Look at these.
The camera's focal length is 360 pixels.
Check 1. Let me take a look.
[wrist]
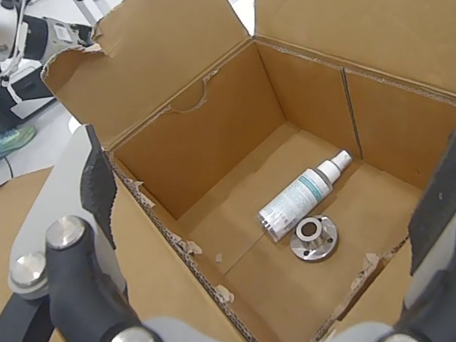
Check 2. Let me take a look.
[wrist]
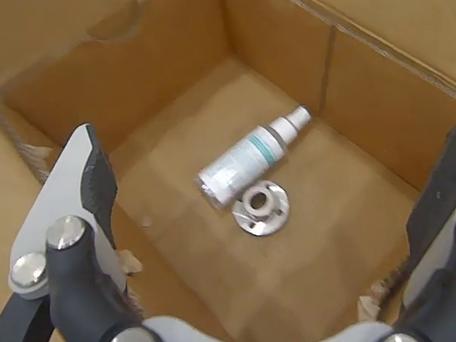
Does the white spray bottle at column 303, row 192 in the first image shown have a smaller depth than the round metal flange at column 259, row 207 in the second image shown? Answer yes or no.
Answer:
No
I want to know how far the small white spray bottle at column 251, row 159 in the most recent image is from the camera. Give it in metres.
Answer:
~0.360 metres
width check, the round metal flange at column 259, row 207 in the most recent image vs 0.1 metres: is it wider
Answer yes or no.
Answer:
No
